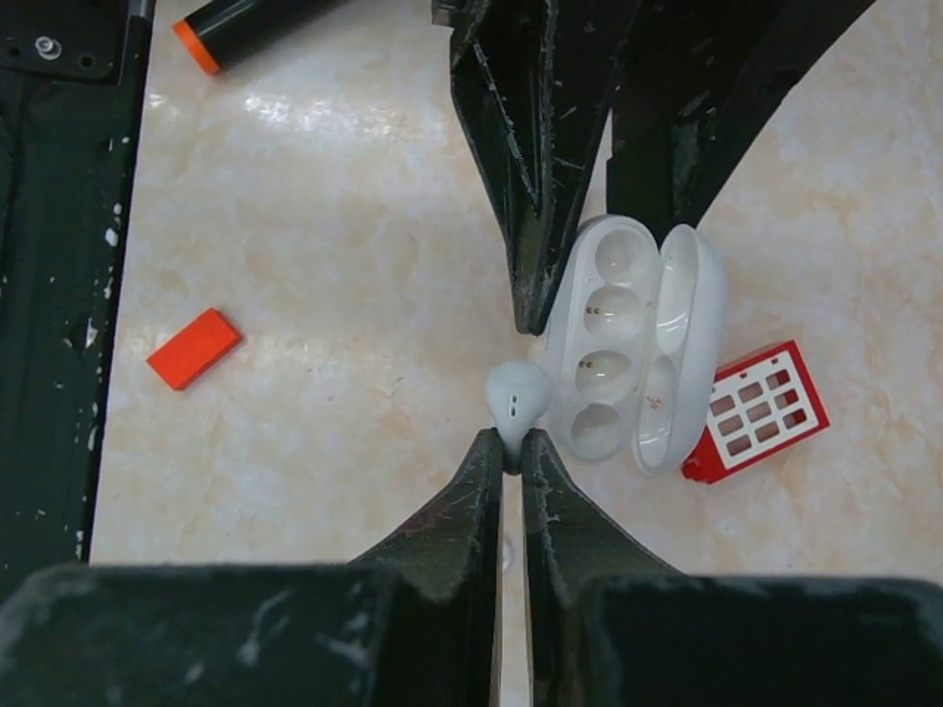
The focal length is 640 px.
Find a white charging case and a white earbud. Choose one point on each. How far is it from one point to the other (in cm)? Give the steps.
White charging case: at (635, 324), depth ≈ 16.7 cm
White earbud: at (517, 383), depth ≈ 14.0 cm
Gap across the image ≈ 3.3 cm
Depth gap = 16.7 - 14.0 = 2.7 cm
Straight-line distance = sqrt(gap across the image^2 + depth gap^2) = sqrt(3.3^2 + 2.7^2) = 4.3 cm
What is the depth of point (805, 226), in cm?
47.1
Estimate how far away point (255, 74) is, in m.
0.418
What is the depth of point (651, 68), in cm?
17.6
